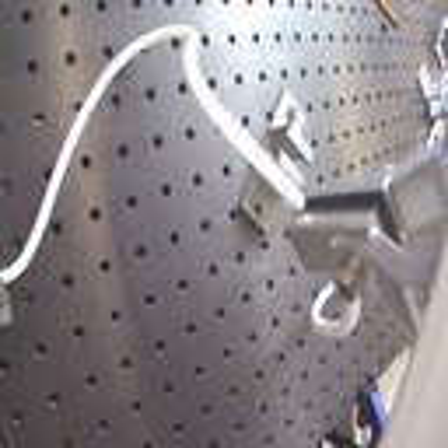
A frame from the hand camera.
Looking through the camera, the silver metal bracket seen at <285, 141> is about 26.8 centimetres away.
